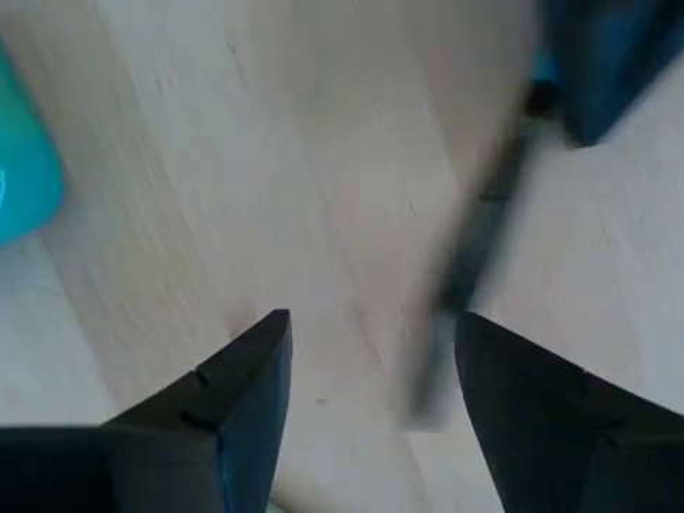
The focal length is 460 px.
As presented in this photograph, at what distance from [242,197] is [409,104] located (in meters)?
0.065

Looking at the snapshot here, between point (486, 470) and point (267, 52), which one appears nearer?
point (267, 52)

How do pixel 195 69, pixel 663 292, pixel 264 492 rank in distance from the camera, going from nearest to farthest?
pixel 264 492 < pixel 195 69 < pixel 663 292

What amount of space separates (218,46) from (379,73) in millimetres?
55

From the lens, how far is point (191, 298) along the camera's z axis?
0.159 m

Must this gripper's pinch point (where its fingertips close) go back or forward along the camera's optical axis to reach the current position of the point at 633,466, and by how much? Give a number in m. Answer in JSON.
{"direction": "back", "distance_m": 0.056}

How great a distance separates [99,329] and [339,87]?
0.117m

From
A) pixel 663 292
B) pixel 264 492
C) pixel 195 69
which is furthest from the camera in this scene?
pixel 663 292

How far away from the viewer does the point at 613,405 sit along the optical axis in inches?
2.55

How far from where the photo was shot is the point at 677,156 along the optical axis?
168 mm

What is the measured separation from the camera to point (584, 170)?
16.6cm

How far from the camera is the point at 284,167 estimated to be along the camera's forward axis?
0.158 m

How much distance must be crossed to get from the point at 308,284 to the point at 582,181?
10.5 centimetres

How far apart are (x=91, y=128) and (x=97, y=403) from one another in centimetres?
9.5

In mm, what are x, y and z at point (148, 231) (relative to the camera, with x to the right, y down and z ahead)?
(-66, -9, 156)

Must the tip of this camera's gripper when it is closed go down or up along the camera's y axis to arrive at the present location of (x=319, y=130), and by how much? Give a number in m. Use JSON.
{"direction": "up", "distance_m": 0.061}

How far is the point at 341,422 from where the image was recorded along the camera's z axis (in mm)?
168

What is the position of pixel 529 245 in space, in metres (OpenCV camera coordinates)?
(0.068, -0.004, 0.167)

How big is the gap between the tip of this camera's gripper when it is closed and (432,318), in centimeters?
6.2

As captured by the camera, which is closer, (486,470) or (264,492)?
(264,492)

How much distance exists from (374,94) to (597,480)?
0.131 m

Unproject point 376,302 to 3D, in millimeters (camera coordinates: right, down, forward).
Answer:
(12, 16, 165)

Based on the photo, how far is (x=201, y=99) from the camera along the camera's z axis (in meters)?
0.153

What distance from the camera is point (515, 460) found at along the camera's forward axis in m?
0.080

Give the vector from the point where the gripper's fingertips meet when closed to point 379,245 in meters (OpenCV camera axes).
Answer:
(0.004, -0.022, 0.054)

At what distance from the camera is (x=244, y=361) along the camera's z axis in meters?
0.077
